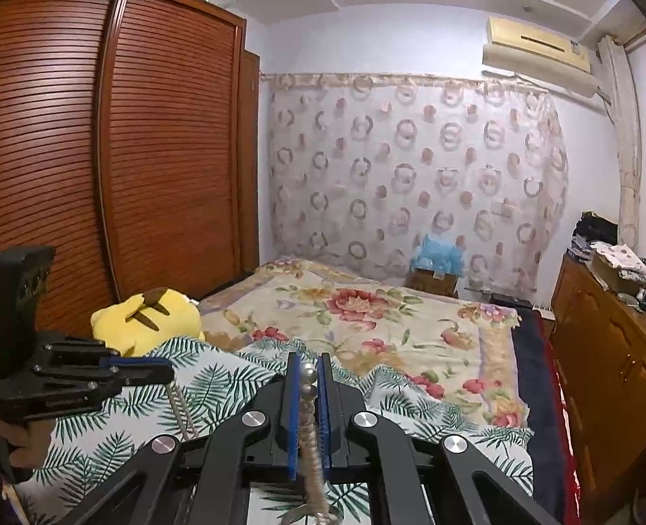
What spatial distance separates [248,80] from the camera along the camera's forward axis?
190.6 cm

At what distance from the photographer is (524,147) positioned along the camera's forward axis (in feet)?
4.985

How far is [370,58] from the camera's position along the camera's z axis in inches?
69.63

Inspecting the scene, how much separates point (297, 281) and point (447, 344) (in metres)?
0.769

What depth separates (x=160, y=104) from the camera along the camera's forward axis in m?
0.854

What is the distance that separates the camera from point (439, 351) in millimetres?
968

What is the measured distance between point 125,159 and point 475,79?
2.104 m

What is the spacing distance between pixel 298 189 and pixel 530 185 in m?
1.765

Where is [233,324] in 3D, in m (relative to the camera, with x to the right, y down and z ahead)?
(-0.331, 0.225, 1.018)

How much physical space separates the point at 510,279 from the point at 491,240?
0.322m

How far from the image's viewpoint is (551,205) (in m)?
1.527

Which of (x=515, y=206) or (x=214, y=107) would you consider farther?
(x=515, y=206)

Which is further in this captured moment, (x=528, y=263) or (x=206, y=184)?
(x=528, y=263)

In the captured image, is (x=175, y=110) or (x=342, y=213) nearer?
(x=175, y=110)

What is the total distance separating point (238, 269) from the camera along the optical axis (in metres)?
1.519

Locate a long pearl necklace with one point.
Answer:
(312, 425)

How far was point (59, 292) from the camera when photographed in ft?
2.091

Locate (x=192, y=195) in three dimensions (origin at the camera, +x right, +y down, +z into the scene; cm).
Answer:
(-55.1, -29.7, 112.8)

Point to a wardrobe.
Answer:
[75, 162]
